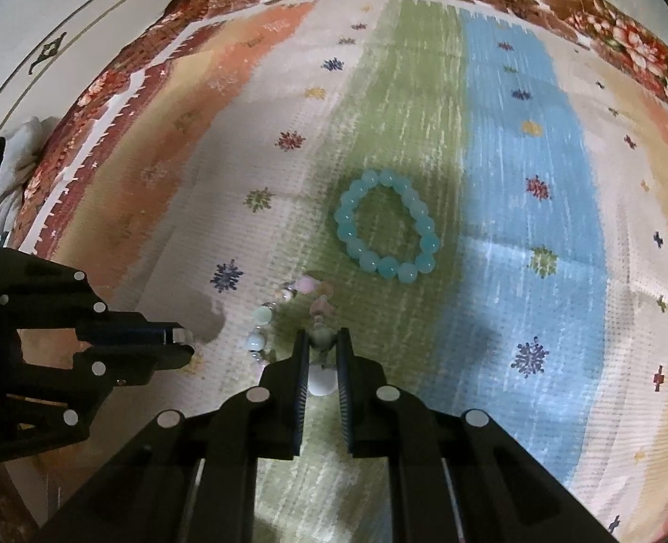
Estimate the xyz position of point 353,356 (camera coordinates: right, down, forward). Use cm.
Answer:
(0.7, 3.1, 10.3)

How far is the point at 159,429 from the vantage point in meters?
0.059

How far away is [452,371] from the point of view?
0.136 metres

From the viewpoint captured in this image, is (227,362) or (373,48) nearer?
(227,362)

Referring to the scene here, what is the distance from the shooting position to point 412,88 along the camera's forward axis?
0.211 m

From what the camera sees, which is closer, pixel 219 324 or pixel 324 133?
pixel 219 324

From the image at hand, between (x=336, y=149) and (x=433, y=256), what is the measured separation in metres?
0.105

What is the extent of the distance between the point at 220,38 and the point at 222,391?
0.496 meters

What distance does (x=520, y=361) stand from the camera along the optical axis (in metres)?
0.130

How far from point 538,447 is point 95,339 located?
241 millimetres

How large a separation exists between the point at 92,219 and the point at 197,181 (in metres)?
0.151

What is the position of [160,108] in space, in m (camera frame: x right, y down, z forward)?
(-0.219, -0.207, 0.274)

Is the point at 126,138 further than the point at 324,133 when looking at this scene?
Yes

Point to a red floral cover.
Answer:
[630,45]

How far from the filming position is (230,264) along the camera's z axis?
0.585 ft

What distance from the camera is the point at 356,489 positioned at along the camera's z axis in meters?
0.121

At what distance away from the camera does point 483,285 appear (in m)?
0.148

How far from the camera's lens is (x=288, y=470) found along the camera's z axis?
0.130 meters
